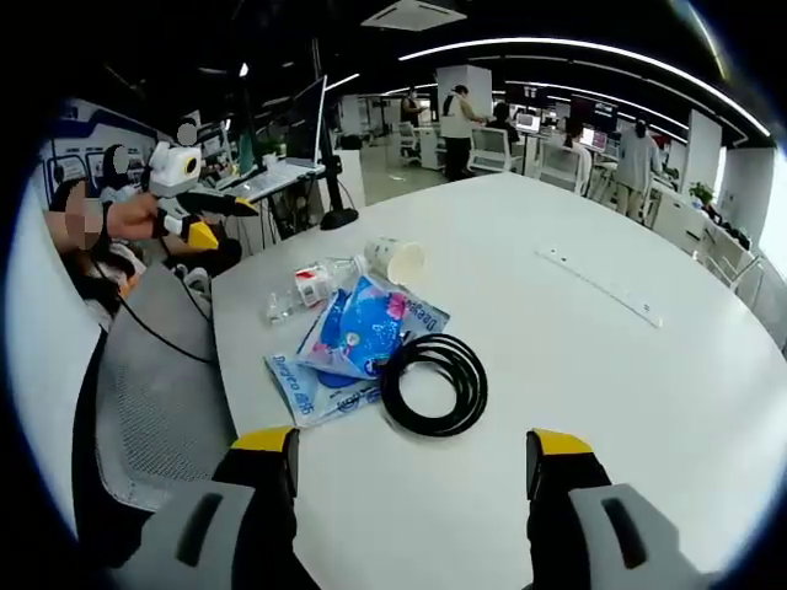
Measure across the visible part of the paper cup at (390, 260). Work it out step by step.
True size ≈ 9.2 cm
Edge pixels: (365, 256), (422, 266)
Size in pixels = √((422 − 365)² + (266 − 256)²) = 58 px
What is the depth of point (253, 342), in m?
0.335
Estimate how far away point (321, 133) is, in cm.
48.6
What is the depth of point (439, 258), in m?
0.459
